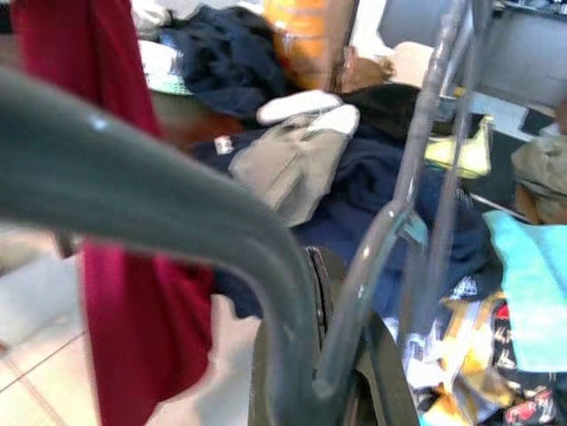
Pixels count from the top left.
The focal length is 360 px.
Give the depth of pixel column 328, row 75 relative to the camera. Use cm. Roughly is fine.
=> 83
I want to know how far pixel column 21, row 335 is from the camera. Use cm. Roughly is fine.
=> 107
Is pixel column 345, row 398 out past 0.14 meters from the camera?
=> No.
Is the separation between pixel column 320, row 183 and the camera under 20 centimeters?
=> No.
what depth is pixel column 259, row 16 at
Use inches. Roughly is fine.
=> 31
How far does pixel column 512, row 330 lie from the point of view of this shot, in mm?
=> 419
